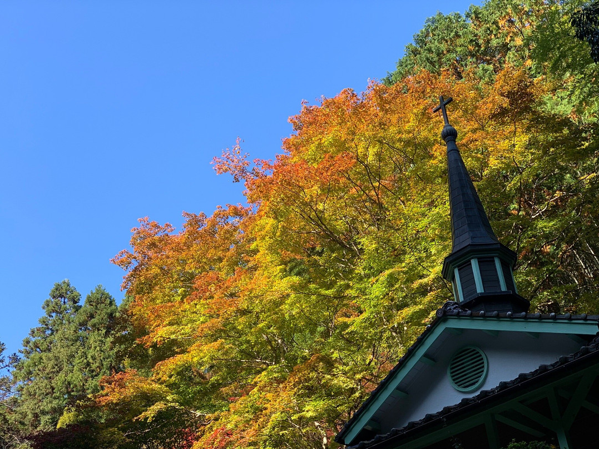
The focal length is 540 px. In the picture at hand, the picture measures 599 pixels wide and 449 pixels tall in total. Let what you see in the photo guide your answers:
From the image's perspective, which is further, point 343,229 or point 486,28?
point 486,28

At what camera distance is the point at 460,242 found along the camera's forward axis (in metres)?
10.2

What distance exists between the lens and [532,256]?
601 inches

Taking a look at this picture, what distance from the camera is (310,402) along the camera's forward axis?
12070mm

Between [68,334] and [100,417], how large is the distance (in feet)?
28.6

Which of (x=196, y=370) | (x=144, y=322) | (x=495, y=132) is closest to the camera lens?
(x=495, y=132)

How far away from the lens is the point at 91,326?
26755mm

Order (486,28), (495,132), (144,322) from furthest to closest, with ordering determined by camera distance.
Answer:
(486,28)
(144,322)
(495,132)

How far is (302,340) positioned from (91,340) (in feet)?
43.3

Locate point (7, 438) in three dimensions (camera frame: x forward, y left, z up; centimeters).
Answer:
(2121, 1156, -848)

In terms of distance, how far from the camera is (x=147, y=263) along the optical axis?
2530cm

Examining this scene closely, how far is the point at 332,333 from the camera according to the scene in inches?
566

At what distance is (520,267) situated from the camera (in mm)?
15106

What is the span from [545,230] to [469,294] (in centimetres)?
486

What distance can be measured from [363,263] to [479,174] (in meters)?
4.45

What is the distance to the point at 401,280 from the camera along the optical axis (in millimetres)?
12335

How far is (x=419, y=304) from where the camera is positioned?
12.1 metres

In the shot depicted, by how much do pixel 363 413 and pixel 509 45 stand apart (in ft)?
84.7

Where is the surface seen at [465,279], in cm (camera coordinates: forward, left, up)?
(970, -300, -100)

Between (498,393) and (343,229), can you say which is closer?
(498,393)

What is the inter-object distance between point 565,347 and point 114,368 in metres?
21.2

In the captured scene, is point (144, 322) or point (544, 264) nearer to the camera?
point (544, 264)

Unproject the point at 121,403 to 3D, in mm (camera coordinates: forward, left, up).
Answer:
(18128, 6021, -6049)
